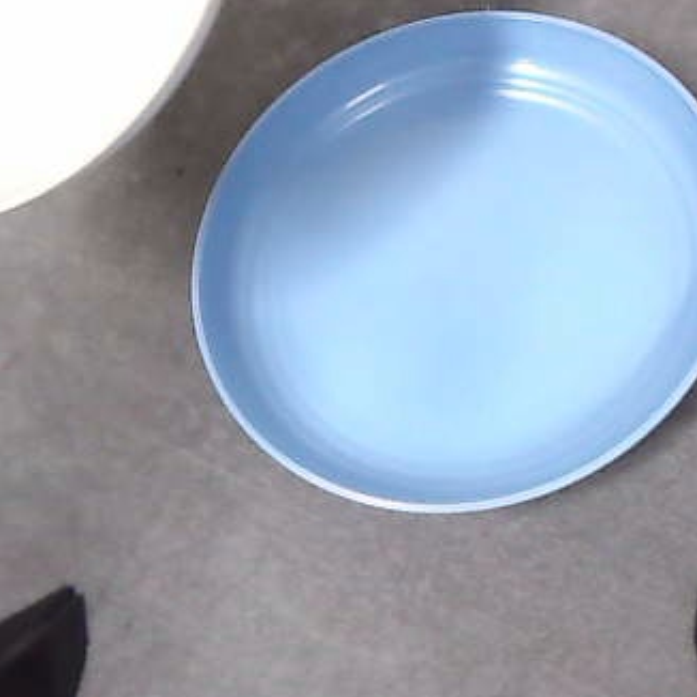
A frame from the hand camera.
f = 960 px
<question>Compute the depth of the blue plate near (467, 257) in camera coordinates. In centimeters, please.</question>
<answer>36.5</answer>
<question>Looking at the image, how far left or right of the fingertips is the blue plate, in centimeters?</question>
<answer>right: 2.8</answer>
